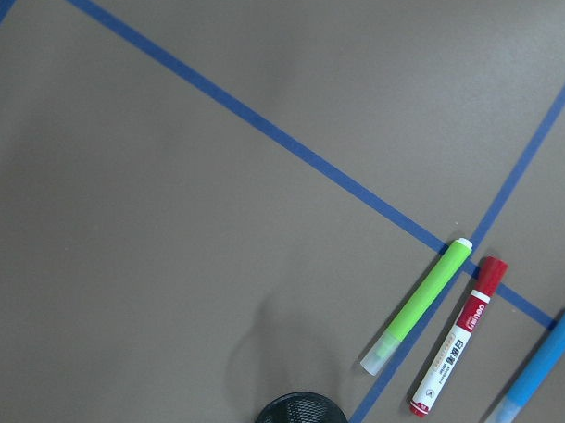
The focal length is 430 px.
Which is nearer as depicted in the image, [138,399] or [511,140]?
[138,399]

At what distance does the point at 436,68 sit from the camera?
1.148 feet

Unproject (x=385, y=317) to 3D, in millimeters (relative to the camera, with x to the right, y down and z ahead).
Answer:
(86, 88, 356)

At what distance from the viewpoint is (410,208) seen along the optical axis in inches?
13.91

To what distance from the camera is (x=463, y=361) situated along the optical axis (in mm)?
366

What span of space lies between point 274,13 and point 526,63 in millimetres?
212

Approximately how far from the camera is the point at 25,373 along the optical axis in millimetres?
323

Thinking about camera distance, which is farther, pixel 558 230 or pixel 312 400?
pixel 558 230

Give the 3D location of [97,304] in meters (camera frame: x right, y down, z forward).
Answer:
(-0.142, 0.072, 0.328)

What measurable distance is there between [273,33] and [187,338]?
0.247 m

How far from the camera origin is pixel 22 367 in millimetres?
323

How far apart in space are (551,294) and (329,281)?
19.8 cm

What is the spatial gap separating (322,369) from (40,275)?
0.232 m

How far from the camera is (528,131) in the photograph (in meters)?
0.362

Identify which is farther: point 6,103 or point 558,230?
point 558,230

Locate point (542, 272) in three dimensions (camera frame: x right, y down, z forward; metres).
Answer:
(0.224, 0.053, 0.370)

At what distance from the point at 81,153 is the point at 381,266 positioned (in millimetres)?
250

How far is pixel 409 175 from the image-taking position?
0.352 m

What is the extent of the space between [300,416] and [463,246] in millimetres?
188

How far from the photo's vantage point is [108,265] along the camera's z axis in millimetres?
327

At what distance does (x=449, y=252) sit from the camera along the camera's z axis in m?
0.350
